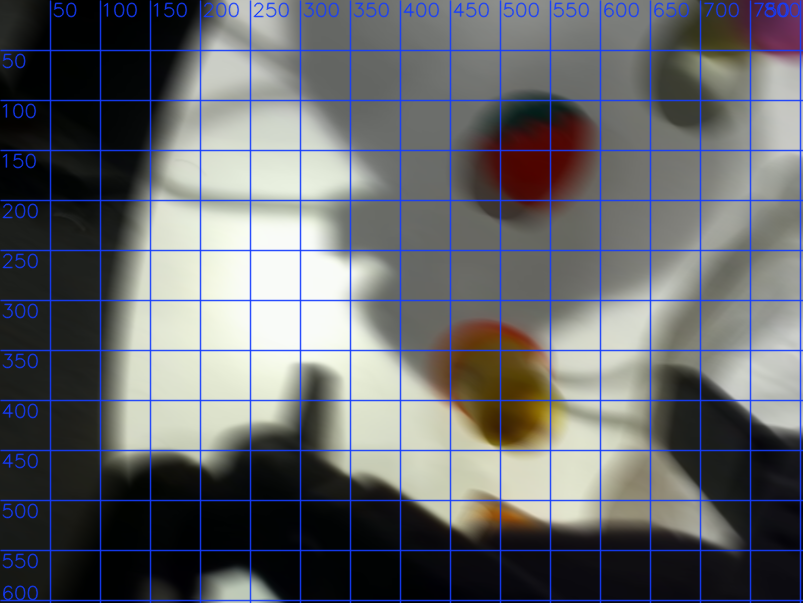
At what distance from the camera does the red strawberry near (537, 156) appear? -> Around 0.255 m.
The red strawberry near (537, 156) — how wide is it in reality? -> Probably around 0.046 m.
